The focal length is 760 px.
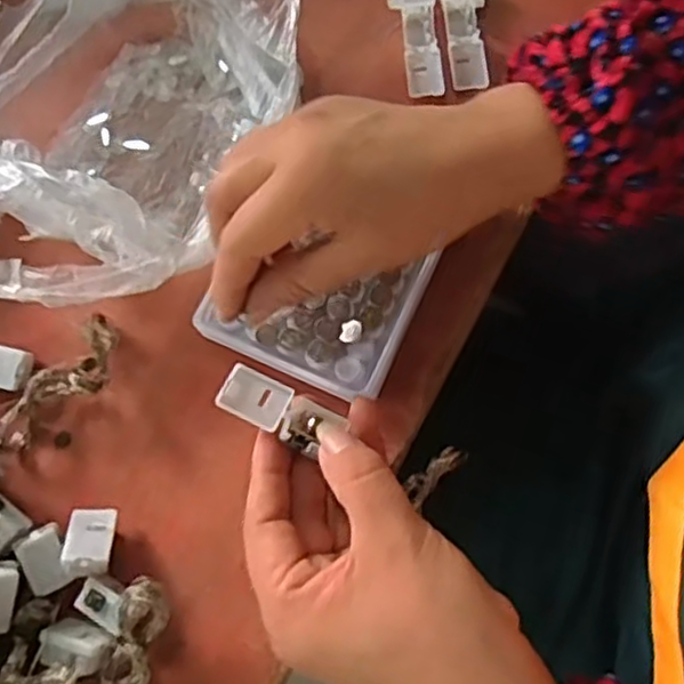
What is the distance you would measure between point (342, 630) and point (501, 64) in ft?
0.97

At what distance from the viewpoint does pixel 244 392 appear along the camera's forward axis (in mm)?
322

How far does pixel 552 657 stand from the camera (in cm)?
42.4

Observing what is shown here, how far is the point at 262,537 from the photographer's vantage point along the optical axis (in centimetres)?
30.4

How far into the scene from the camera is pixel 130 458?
381 mm

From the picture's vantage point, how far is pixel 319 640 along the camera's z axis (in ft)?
0.93

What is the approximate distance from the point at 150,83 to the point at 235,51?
60 mm

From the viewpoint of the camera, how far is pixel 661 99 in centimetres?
28.9

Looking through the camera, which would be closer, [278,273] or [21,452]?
[278,273]

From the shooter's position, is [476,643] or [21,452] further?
[21,452]

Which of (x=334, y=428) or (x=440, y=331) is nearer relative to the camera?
(x=334, y=428)

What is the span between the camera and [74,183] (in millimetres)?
355

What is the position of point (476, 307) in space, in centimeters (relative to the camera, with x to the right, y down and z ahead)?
(6.8, -1.8, 37.7)

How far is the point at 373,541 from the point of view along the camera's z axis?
0.28m

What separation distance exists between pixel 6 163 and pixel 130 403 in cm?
12.7

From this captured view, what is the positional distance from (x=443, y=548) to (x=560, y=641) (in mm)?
183

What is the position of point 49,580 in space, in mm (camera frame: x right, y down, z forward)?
(-126, 102, 358)

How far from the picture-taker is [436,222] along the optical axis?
0.30 meters

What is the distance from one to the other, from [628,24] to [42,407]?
12.65 inches

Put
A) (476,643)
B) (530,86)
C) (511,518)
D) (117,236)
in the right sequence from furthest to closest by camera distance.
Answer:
(511,518) → (117,236) → (530,86) → (476,643)

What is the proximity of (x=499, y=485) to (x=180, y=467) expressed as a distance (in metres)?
0.19

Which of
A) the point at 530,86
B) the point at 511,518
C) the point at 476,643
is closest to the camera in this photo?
the point at 476,643

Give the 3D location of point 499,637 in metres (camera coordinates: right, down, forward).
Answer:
(0.057, 0.104, 0.279)
